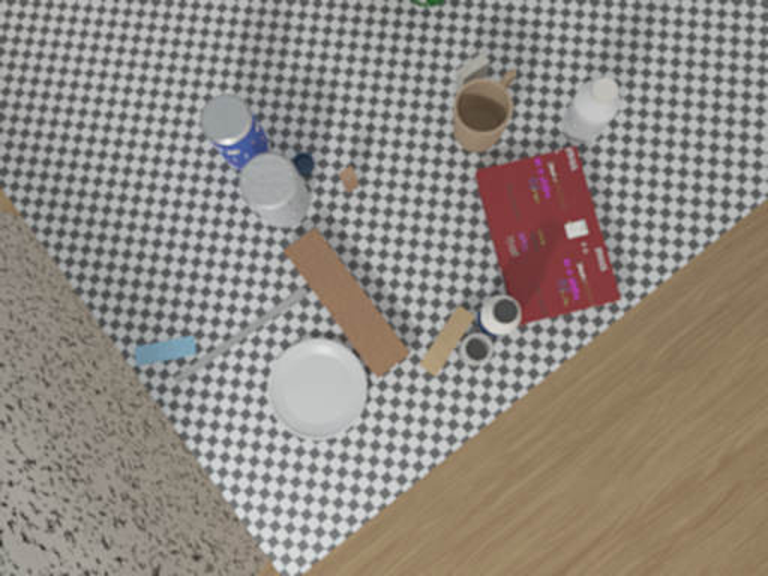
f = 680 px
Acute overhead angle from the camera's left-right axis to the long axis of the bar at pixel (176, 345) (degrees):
11
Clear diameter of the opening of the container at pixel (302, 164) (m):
0.025
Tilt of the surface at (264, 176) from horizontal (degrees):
0
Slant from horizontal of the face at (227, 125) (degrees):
0
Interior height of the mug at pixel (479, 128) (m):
0.076
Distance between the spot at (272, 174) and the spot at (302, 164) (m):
0.118
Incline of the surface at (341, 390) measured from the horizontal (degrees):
0
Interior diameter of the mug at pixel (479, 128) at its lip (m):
0.069
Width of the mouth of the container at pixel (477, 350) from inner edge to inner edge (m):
0.031
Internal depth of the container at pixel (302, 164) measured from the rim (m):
0.010
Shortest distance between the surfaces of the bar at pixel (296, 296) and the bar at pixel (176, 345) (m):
0.010
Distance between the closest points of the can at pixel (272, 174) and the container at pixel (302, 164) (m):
0.007
